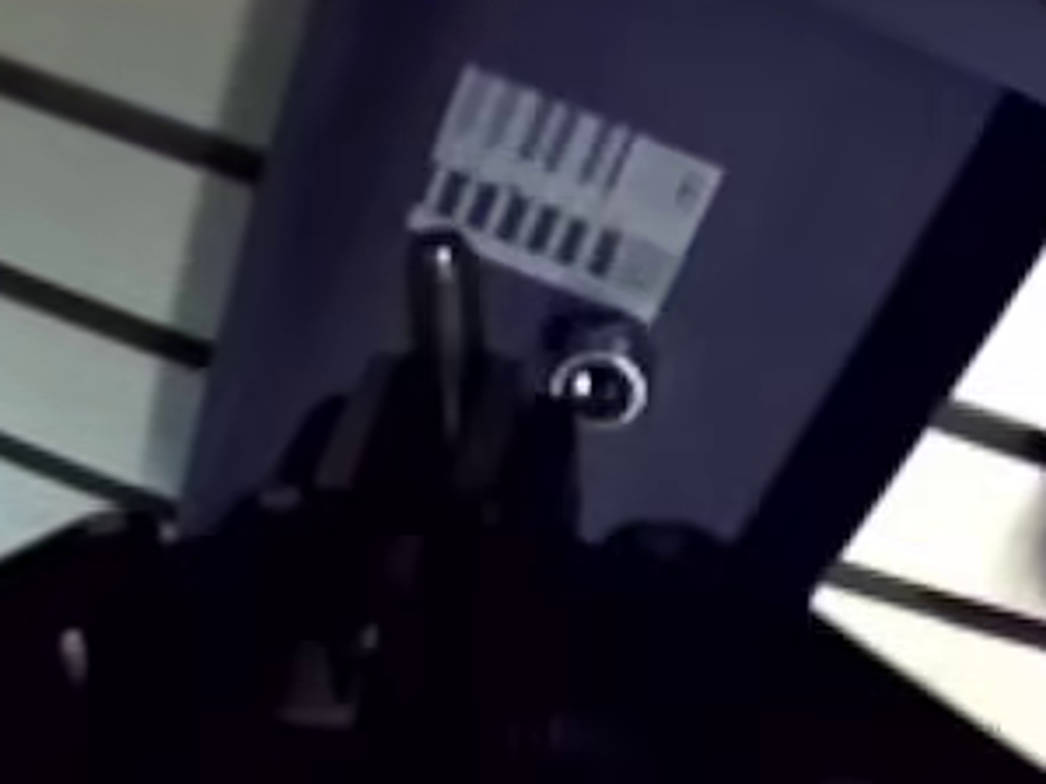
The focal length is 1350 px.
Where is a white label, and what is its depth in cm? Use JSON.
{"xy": [575, 201], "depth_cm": 24.5}
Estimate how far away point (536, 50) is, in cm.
23.0
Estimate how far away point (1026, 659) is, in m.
0.31
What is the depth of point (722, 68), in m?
0.23
